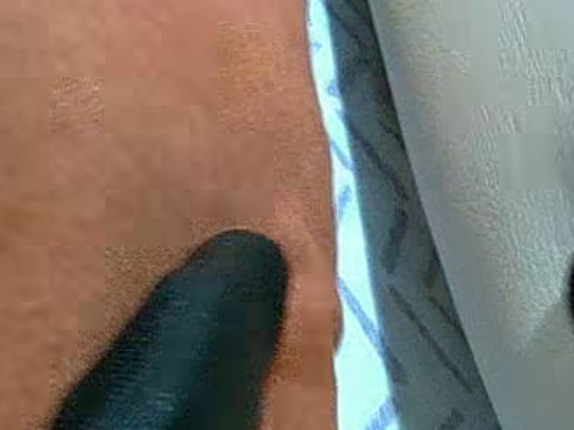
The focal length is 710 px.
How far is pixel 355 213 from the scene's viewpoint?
220 mm

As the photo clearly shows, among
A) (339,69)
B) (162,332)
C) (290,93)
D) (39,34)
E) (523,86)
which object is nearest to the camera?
(162,332)

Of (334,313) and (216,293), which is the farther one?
(334,313)

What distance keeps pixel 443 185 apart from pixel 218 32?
5.7 cm

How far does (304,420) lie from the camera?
120 mm

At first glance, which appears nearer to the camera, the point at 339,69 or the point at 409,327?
the point at 409,327

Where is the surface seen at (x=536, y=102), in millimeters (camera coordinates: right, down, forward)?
(45, -20, 123)

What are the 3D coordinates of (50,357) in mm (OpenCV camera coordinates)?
(-27, 16, 86)

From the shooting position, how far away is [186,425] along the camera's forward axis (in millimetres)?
67

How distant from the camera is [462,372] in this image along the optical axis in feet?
0.671

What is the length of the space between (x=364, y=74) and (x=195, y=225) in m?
0.149

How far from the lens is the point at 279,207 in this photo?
5.16 inches

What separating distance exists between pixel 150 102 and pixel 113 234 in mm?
24

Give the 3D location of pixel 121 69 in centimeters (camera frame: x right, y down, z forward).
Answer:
(-2.4, -2.2, 11.0)

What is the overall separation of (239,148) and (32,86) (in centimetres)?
3.8

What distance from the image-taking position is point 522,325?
125mm

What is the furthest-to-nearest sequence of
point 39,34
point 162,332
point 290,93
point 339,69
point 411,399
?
point 339,69 → point 411,399 → point 290,93 → point 39,34 → point 162,332

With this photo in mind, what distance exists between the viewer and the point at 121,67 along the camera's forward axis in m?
0.111

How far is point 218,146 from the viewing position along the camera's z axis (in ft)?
0.404

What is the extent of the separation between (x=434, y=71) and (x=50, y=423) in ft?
0.394

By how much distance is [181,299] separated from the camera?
0.086 m

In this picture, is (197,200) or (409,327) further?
(409,327)
